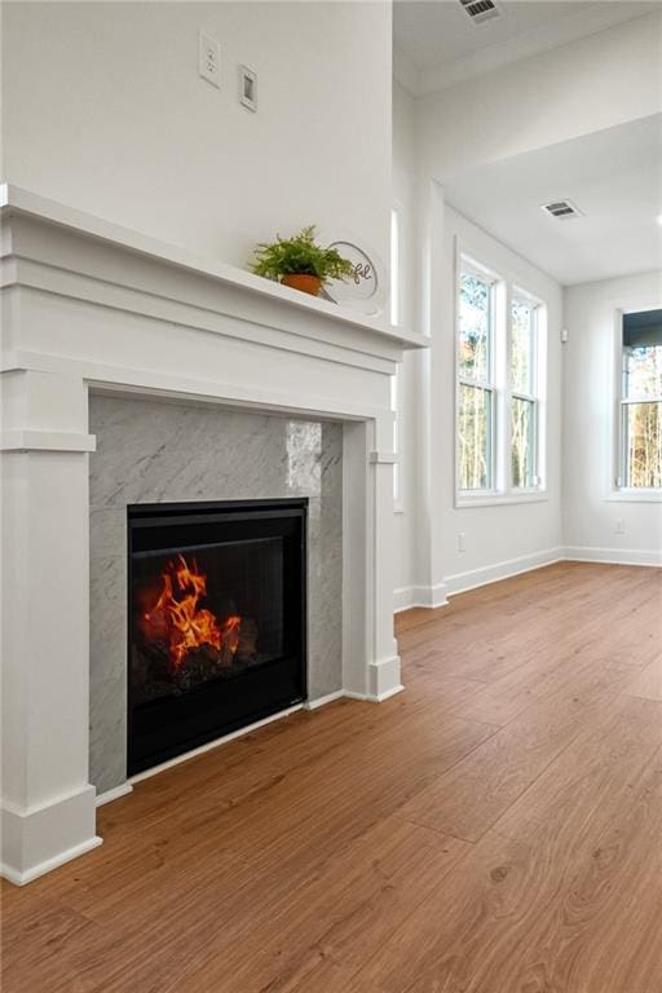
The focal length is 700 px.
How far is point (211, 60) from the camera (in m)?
1.985
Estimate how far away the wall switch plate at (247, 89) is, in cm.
213.3
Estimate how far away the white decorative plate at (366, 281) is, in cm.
246.5
